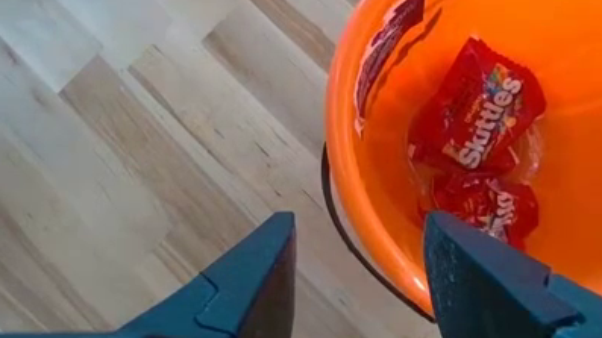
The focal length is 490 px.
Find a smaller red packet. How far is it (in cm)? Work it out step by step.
Location: (490, 202)
Edges: (441, 176), (537, 224)
Apparent size = √((537 - 441)² + (224 - 176)²) = 107 px
Physical size ≈ 6.0 cm
Depth = focal length · physical size / apparent size = 490 · 6.0 / 107 = 27.5 cm
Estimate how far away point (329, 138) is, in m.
0.183
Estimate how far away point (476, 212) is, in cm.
27.9
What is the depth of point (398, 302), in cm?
30.8
